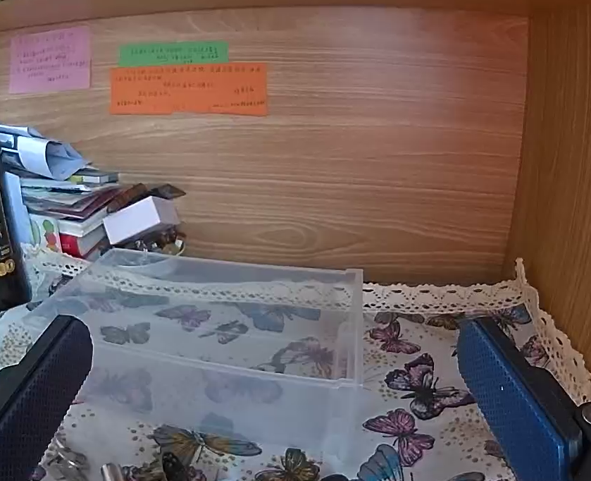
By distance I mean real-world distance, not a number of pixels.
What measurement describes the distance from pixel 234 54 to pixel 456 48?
0.863 feet

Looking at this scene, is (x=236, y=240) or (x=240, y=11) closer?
(x=240, y=11)

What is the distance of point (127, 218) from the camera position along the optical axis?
0.484 metres

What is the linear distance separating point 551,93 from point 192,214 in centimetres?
45.6

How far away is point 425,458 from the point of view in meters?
0.278

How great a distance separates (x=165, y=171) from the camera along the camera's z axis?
0.538 metres

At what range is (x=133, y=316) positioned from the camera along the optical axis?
0.440 metres

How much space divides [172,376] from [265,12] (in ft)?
1.306

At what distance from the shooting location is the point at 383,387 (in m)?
0.350

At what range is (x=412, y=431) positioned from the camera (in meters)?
0.307

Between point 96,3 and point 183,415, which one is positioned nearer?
point 183,415

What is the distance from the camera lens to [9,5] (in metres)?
0.302

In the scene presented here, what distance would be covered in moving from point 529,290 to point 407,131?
0.230 m

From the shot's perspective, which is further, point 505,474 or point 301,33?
point 301,33

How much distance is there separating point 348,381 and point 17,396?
0.212m

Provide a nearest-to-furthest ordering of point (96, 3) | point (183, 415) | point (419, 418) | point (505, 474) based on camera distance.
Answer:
point (505, 474) → point (183, 415) → point (419, 418) → point (96, 3)

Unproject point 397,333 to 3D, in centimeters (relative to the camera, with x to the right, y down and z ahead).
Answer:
(10.5, 9.6, 43.4)

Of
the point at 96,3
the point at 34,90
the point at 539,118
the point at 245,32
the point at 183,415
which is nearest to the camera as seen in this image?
the point at 183,415

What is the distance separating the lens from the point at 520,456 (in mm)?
72

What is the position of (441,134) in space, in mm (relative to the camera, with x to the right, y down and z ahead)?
(174, -123, 486)

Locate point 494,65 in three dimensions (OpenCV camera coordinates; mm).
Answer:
(239, -200, 446)

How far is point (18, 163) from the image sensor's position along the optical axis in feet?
1.412

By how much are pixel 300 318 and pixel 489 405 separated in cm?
37.3
